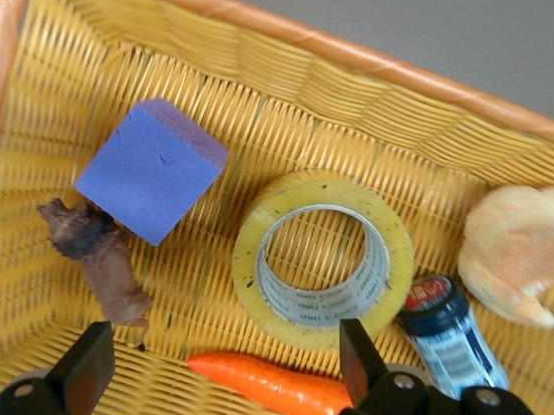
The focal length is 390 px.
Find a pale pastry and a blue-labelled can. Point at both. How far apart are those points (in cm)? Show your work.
Pale pastry: at (519, 253), depth ≈ 22.8 cm
Blue-labelled can: at (451, 339), depth ≈ 24.2 cm
Gap across the image ≈ 6.7 cm
Depth gap = 24.2 - 22.8 = 1.4 cm
Total distance = √(gap across the image² + depth gap²) = √(6.7² + 1.4²) = 6.8 cm
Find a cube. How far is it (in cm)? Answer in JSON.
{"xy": [151, 168], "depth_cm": 21.2}
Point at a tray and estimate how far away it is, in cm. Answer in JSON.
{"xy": [330, 45], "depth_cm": 19.5}
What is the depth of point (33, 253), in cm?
26.4
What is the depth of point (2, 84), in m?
0.205
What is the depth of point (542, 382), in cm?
25.1
